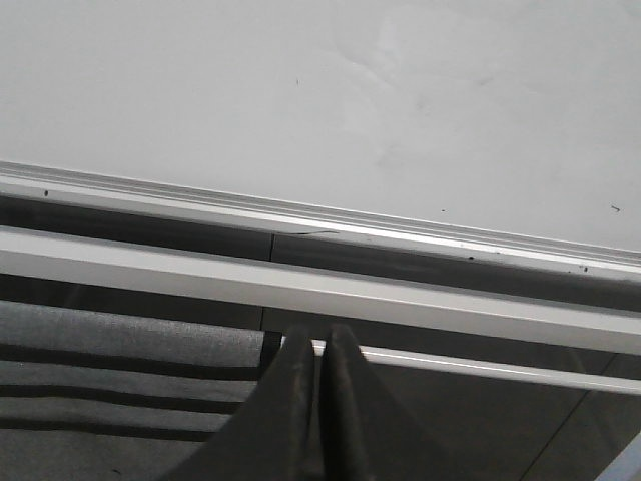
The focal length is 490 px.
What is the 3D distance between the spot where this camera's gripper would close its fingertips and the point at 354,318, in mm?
194

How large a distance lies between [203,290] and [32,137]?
4.59 inches

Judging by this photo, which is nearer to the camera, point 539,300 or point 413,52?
point 413,52

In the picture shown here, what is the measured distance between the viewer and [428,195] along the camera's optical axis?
253 millimetres

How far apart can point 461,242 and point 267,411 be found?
208 millimetres

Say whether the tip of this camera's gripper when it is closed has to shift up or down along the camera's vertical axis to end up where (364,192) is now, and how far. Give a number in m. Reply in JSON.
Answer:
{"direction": "up", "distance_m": 0.047}

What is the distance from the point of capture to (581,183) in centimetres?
24.7

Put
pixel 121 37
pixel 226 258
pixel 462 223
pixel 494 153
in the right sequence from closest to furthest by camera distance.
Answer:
pixel 121 37, pixel 494 153, pixel 462 223, pixel 226 258

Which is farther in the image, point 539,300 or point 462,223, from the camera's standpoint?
point 539,300

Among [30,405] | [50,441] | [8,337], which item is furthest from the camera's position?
[50,441]

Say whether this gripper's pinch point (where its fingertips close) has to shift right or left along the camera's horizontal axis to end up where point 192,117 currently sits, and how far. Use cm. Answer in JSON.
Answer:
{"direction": "left", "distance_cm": 5.9}

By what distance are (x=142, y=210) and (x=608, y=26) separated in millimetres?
228

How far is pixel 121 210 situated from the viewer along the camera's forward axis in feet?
0.842

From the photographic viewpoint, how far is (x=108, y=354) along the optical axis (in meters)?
0.321

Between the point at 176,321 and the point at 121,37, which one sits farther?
the point at 176,321

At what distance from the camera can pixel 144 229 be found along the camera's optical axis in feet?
0.894

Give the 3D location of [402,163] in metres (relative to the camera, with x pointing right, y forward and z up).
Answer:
(0.040, 0.242, 0.028)

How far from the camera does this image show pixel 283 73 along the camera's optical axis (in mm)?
217

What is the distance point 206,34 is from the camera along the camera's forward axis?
20.9 cm

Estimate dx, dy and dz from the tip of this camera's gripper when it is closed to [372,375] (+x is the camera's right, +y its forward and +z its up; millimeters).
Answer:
(9, -28, 5)

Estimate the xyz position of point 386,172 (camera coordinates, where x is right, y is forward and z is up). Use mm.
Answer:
(32, 245, 24)

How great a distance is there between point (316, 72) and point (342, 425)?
170 millimetres

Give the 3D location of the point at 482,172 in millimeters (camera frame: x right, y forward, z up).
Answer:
(79, 245, 24)

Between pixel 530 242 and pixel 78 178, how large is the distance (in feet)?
0.778

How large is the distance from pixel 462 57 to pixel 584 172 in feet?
0.290

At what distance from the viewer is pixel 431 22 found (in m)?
0.204

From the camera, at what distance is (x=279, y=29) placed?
20.7 centimetres
